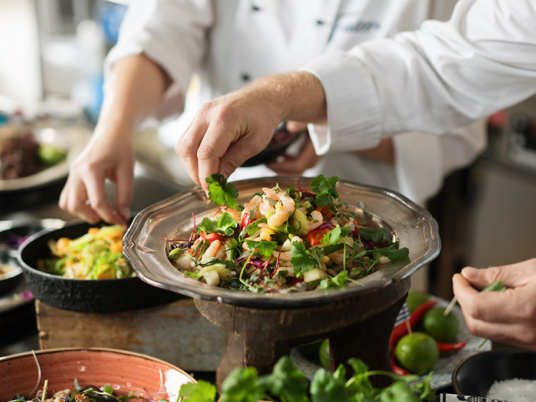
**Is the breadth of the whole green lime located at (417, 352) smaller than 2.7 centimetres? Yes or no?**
No

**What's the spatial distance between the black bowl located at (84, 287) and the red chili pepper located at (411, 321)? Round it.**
38 centimetres

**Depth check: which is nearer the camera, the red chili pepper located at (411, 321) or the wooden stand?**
The wooden stand

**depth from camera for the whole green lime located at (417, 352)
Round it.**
79 centimetres

